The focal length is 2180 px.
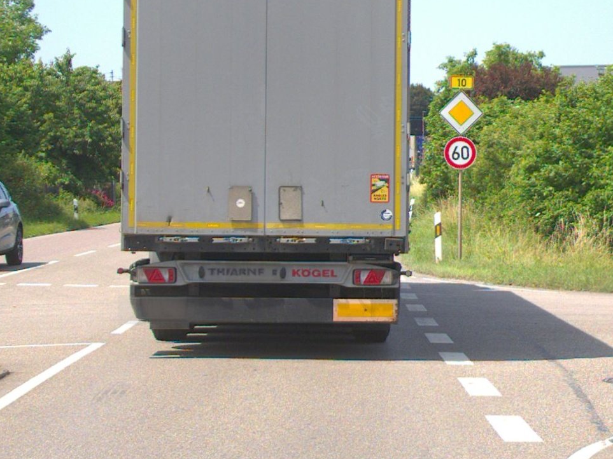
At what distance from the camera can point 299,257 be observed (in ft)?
72.9

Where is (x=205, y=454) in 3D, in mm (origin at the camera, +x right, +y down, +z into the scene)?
(-577, 1290, 12568)

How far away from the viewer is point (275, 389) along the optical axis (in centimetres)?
1682

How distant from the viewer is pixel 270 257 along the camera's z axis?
73.1 ft

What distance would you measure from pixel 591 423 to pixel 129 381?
4.27m

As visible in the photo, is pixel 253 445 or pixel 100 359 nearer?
pixel 253 445

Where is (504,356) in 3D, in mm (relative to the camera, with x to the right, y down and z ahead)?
(1866, 1190, 20524)

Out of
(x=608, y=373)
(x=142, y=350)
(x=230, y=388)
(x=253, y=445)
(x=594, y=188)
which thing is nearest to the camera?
(x=253, y=445)

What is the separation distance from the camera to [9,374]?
1682 cm

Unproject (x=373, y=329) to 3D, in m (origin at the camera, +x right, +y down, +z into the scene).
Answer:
(0.65, 0.96, 21.11)

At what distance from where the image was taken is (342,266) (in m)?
22.4

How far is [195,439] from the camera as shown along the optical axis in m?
13.4

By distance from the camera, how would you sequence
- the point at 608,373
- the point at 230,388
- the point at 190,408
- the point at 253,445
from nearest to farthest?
1. the point at 253,445
2. the point at 190,408
3. the point at 230,388
4. the point at 608,373

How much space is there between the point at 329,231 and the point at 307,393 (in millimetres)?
2726

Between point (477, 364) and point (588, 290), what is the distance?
14530mm

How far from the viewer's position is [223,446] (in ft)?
42.6

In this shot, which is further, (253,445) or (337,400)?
(337,400)

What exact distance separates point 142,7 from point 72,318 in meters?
7.31

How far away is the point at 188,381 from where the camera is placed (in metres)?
17.2

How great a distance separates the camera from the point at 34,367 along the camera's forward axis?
18.5m

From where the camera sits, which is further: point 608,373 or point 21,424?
point 608,373

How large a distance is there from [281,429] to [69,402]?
7.37 ft

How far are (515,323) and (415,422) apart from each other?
11714mm
